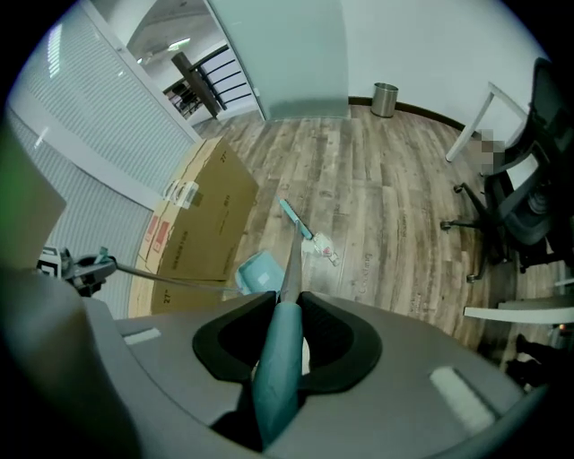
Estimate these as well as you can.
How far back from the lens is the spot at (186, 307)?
48.4 centimeters
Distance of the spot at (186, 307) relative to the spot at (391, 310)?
98.8 centimeters
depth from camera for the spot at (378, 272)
59.6 centimeters
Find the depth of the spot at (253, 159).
110.0 centimeters
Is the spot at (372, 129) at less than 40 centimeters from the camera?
no
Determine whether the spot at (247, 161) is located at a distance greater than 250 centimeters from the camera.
no
